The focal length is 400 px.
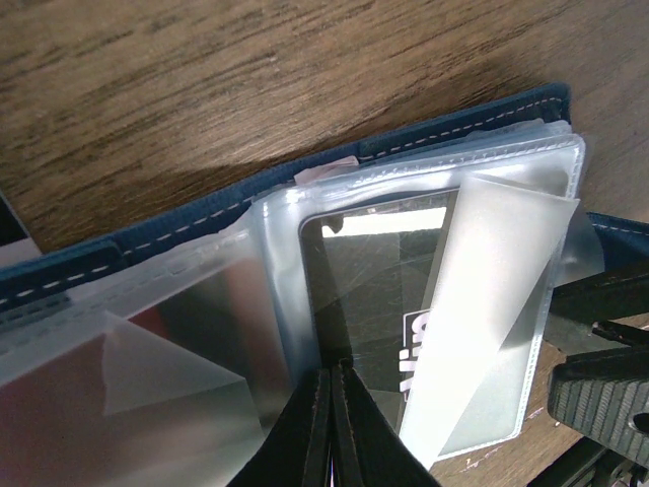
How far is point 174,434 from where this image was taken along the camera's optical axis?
7.2 cm

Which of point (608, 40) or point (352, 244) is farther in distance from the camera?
point (608, 40)

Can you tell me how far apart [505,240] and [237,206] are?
53 mm

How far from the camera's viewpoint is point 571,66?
3.67 inches

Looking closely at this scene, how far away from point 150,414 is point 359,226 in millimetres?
49

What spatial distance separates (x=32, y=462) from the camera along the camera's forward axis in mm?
60

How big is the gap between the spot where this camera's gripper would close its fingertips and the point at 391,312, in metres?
0.026

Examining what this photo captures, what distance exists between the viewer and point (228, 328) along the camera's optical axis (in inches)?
2.84

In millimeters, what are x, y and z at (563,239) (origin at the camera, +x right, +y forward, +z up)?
(50, 84, 2)

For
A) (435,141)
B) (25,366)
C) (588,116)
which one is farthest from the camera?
(588,116)

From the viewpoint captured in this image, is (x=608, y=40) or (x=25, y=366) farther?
(x=608, y=40)

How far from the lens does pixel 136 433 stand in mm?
67

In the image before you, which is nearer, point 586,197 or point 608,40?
point 608,40

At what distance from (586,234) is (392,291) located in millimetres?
67

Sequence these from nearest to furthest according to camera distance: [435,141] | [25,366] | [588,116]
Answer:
[25,366]
[435,141]
[588,116]

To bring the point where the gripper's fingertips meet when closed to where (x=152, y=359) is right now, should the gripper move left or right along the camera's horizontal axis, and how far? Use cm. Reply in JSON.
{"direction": "left", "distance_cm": 3.0}

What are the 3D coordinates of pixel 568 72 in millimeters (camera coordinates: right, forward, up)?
(57, 94, 42)

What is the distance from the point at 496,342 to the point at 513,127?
50 mm

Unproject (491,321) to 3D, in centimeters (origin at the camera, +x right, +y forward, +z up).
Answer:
(3.7, 9.1, -1.7)

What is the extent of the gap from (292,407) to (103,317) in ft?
0.117

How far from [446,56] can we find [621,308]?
3.07 inches

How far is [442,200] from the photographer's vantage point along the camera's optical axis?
7.4cm

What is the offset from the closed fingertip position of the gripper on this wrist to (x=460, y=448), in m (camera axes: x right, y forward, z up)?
(0.038, 0.021, -0.025)

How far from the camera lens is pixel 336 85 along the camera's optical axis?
0.223 ft

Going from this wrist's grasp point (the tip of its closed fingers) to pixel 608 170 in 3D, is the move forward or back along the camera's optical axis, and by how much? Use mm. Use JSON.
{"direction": "forward", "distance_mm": 26}

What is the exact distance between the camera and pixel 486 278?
0.084 meters

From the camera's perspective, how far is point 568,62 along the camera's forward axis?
0.302 ft
